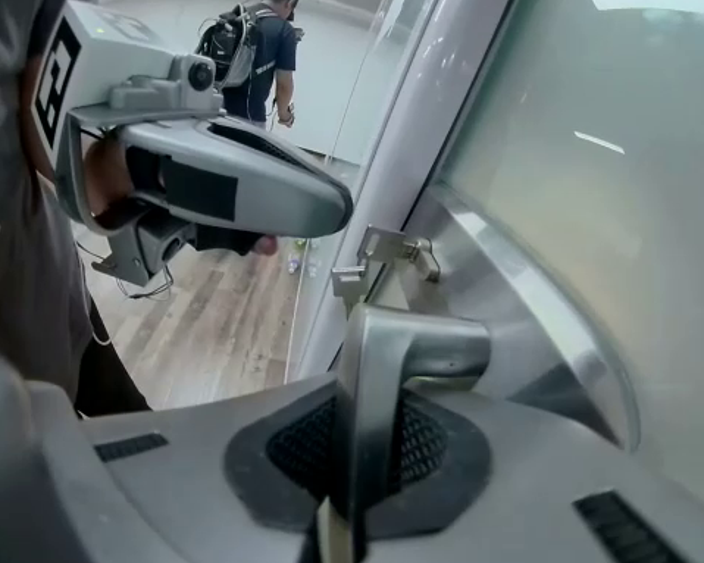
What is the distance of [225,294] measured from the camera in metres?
1.273

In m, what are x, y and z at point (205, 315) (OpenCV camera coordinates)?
(-0.842, 0.205, 1.151)

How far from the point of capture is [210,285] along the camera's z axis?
1.284m

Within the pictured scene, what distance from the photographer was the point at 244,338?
1.137 meters

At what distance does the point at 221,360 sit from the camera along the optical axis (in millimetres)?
1036

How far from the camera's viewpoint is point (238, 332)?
45.21 inches

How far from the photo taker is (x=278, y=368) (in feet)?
3.569

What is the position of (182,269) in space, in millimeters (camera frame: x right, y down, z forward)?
(-1142, -61, 1302)

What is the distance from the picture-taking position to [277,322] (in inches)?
48.46

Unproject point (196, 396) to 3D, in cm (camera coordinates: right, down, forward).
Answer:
(-74.6, 56.2, 89.7)

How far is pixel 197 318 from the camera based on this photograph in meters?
1.126

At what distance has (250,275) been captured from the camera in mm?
1408
